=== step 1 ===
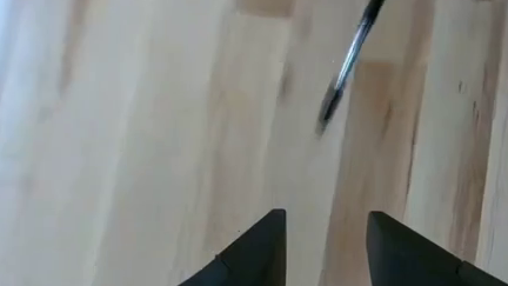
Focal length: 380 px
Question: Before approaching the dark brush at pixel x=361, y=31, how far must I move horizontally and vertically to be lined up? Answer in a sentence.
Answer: The gripper is lined up with the dark brush at pixel x=361, y=31 once it moves 2.9 centimetres to the right and 5.2 centimetres up.

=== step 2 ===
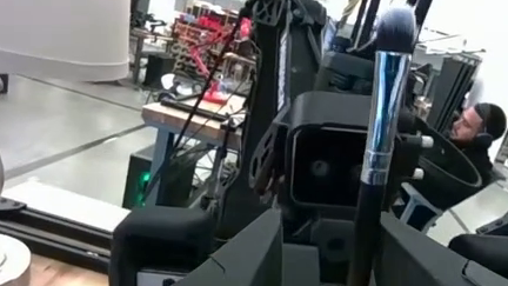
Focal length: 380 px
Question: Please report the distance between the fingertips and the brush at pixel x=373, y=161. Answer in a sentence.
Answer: Right now, the brush at pixel x=373, y=161 is 2.8 centimetres from the gripper tips.

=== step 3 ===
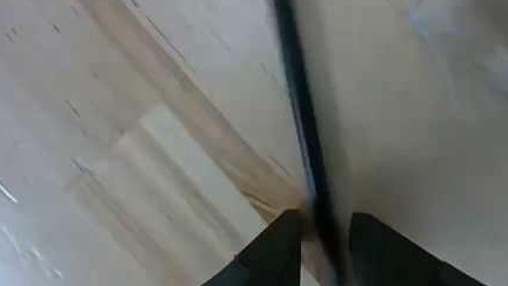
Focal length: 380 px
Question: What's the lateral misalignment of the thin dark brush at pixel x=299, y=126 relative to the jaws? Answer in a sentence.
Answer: The left-right offset of the thin dark brush at pixel x=299, y=126 with respect to the end effector is 1.0 centimetres to the left.

